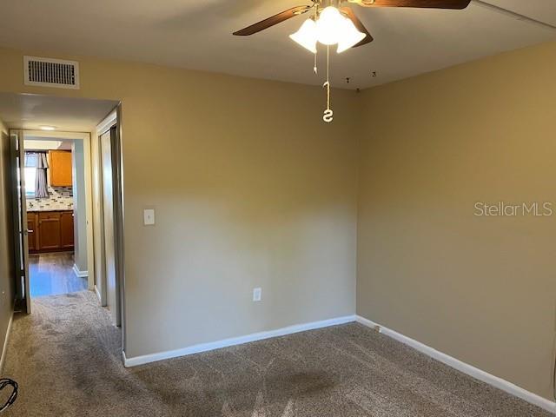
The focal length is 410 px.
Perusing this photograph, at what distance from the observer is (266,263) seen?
3.59 meters

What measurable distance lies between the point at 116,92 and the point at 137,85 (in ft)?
0.51

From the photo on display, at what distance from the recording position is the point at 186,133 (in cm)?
316

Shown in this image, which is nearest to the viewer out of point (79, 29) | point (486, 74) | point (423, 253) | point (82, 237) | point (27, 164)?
point (79, 29)

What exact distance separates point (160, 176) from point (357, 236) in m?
1.97

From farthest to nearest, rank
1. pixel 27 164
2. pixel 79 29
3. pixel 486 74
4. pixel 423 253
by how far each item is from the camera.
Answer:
pixel 27 164
pixel 423 253
pixel 486 74
pixel 79 29

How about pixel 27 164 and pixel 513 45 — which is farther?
pixel 27 164

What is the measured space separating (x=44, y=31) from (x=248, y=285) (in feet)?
7.62

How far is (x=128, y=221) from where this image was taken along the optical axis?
3018 mm

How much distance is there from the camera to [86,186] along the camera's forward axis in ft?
16.7

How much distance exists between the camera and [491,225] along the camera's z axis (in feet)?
9.20

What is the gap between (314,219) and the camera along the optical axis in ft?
12.4

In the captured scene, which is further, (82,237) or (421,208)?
(82,237)

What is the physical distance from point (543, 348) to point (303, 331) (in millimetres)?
1902

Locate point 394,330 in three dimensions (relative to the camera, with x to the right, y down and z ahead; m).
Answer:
(1.04, 1.08, 3.62)

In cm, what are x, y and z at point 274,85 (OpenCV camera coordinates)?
(-3, -105, 349)

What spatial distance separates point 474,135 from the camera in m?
2.88

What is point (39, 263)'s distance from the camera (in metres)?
6.84

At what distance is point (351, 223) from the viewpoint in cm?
398

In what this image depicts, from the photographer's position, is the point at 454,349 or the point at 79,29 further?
the point at 454,349

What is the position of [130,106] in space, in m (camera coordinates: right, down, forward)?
(-1.07, -0.74, 2.96)

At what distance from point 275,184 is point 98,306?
253 centimetres

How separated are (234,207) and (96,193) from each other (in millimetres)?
2197
